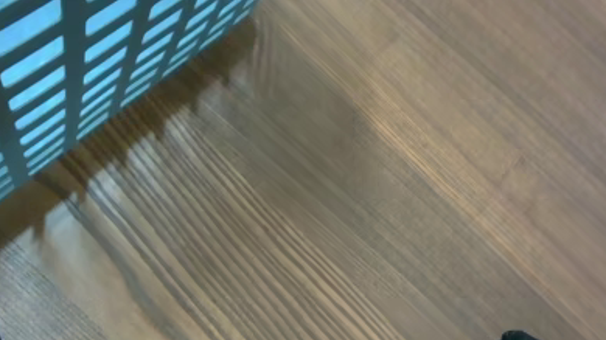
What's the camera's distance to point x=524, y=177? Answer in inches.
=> 19.4 in
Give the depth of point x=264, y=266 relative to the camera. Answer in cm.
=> 37.2 cm
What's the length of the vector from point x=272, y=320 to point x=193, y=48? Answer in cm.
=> 20.1 cm
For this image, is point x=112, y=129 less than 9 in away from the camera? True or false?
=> false
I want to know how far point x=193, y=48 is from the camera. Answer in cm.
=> 34.7 cm
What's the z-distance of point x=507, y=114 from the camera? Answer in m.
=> 0.512 m
